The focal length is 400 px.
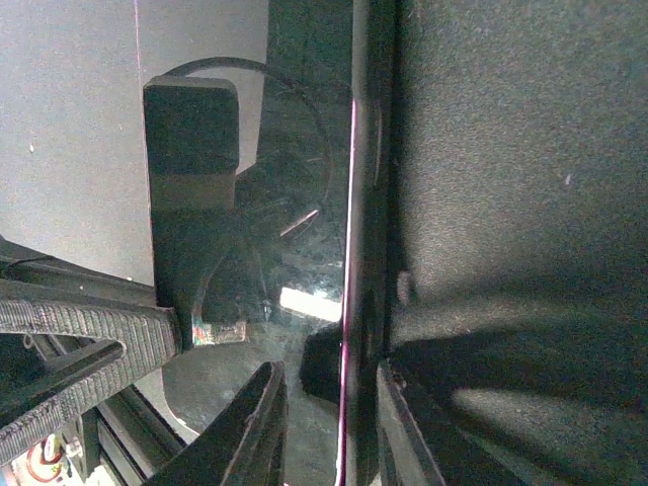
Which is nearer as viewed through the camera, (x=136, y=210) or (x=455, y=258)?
(x=455, y=258)

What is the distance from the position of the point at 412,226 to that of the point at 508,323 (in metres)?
0.027

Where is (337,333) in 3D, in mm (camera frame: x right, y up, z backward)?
(4, -20, -91)

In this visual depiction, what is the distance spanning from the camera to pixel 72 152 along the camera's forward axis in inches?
8.93

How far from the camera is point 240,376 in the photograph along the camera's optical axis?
0.384 ft

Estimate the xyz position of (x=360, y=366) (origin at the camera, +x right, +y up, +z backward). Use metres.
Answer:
(0.009, -0.028, -0.090)

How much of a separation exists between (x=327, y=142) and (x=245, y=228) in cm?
3.3

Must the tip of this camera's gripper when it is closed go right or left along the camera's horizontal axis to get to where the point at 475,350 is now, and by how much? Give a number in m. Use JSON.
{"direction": "right", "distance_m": 0.029}

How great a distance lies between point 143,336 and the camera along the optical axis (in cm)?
11.6

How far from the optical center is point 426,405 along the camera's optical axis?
68 millimetres

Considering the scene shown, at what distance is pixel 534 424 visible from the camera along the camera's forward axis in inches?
2.94

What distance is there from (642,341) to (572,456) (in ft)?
0.083

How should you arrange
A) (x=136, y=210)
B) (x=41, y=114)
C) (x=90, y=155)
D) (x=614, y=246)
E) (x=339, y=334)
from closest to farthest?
(x=614, y=246) → (x=339, y=334) → (x=136, y=210) → (x=90, y=155) → (x=41, y=114)

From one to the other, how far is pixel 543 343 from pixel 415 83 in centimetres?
5.6

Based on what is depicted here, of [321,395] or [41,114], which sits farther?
[41,114]

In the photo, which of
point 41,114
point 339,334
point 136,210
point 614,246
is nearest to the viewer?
point 614,246

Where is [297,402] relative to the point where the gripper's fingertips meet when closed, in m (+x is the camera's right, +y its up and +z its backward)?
(-0.009, -0.007, -0.005)

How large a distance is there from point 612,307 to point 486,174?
0.098ft

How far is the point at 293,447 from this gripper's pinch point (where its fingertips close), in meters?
0.023

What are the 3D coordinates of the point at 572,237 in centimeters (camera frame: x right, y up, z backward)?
(4.2, 0.1, -6.6)

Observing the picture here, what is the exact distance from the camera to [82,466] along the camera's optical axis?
279mm

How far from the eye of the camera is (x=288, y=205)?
9.5 centimetres

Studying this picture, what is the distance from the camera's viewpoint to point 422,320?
0.287 feet

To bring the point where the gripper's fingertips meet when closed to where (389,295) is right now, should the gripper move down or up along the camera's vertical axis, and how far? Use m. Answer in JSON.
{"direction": "up", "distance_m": 0.021}

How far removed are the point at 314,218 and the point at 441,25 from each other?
0.046 meters

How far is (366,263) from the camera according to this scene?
8.9 centimetres
